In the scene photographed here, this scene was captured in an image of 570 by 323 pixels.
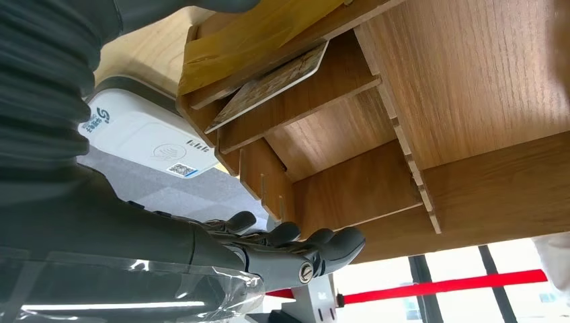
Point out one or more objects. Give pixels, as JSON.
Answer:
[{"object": "patterned card", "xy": [269, 85]}]

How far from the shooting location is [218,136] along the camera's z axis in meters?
0.181

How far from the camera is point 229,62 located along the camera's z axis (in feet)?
0.499

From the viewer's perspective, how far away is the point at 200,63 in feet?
0.528

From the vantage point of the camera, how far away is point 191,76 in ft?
0.525
